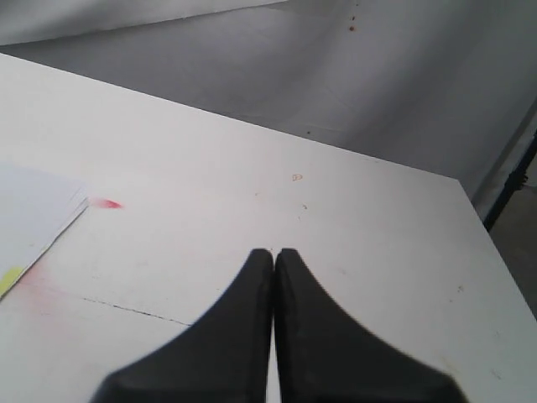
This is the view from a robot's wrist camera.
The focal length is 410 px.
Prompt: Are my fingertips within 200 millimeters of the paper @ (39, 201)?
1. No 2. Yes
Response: 1

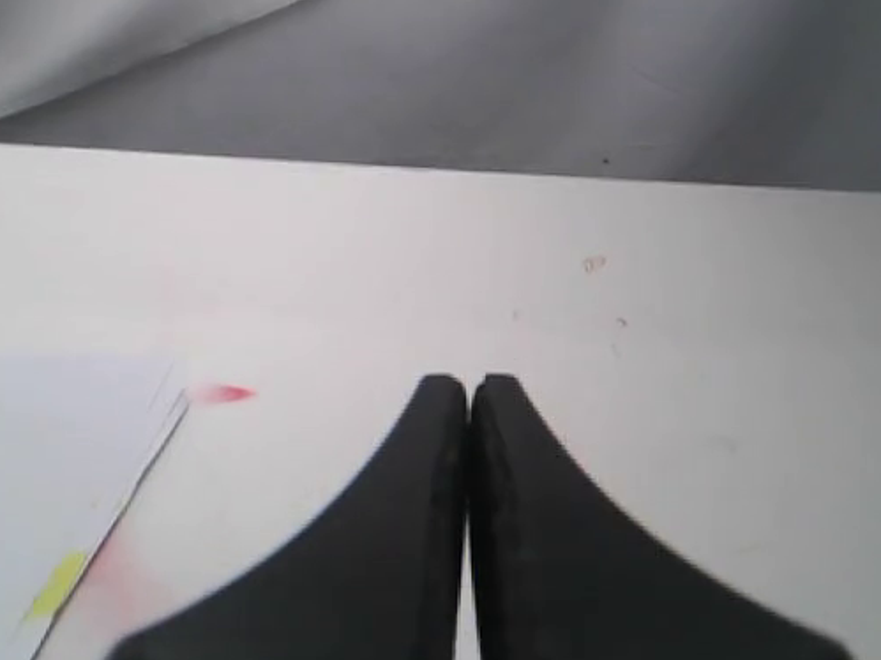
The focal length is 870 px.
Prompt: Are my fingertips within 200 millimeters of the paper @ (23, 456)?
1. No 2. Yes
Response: 1

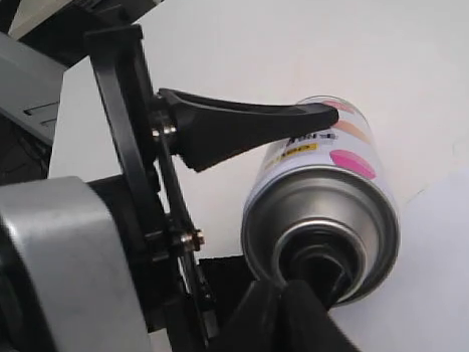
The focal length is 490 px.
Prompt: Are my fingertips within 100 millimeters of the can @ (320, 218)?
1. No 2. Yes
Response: 2

